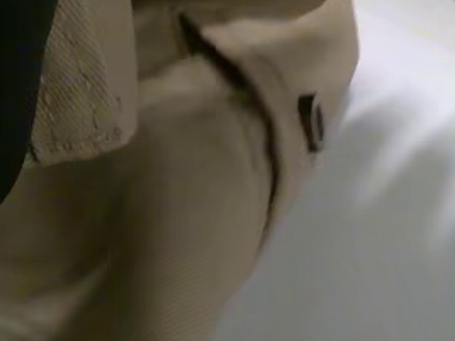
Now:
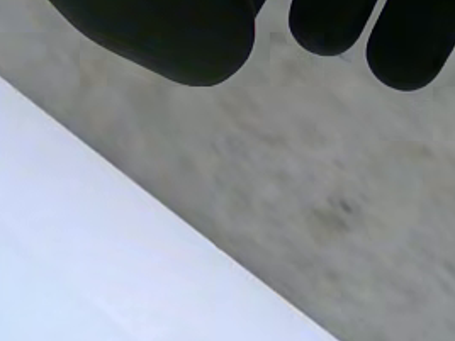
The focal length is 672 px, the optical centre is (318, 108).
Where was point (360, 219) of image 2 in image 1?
out of view
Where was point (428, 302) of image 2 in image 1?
out of view
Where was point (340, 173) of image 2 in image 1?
out of view
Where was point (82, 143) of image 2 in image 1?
out of view
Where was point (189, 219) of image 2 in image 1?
out of view
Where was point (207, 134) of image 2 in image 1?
out of view
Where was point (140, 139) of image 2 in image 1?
out of view
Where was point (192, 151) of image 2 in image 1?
out of view
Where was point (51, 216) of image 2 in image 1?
out of view
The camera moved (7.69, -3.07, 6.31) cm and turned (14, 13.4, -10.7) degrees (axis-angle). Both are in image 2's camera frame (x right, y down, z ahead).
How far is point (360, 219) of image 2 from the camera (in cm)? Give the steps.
Same point in image 1: out of view, so can't triangulate
Estimated depth ≈ 46.6 cm
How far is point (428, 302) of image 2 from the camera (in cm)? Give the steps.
Same point in image 1: out of view, so can't triangulate
Estimated depth ≈ 45.3 cm
